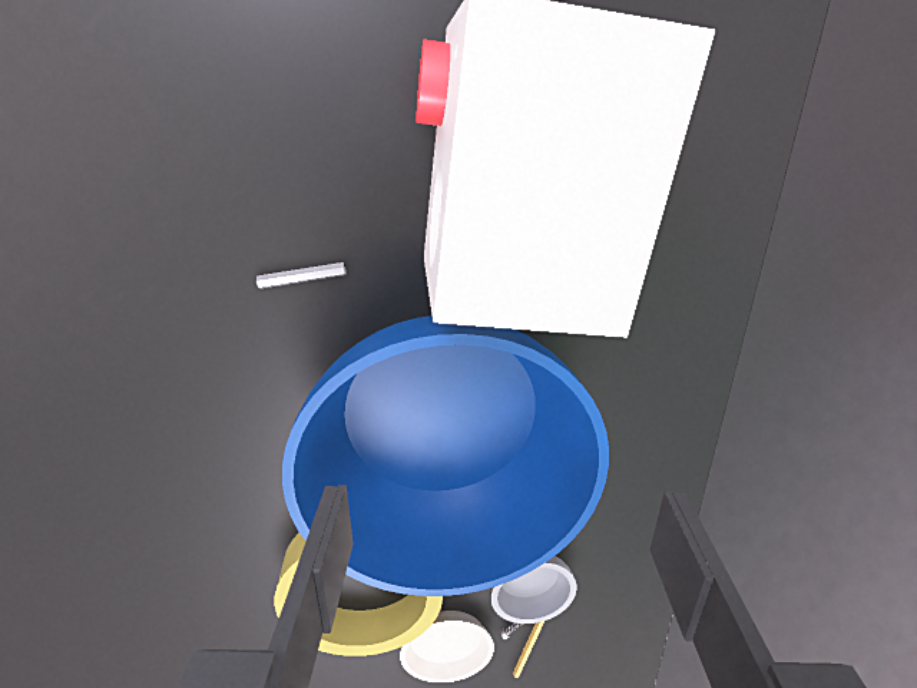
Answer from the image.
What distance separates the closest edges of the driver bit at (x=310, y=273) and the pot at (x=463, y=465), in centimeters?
3.0
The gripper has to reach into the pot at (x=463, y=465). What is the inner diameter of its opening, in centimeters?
13.1
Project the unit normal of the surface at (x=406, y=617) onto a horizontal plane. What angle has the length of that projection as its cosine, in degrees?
0
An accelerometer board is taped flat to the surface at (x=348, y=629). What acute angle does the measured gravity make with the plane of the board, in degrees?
0
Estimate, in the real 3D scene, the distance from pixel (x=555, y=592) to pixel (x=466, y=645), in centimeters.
7.5
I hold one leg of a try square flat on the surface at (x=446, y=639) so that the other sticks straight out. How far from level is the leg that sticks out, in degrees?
90
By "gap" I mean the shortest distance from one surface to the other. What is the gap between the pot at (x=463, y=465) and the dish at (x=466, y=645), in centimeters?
8.7
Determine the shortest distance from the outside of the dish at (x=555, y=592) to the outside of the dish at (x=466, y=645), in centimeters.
1.8
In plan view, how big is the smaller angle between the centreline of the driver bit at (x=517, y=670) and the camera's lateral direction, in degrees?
76
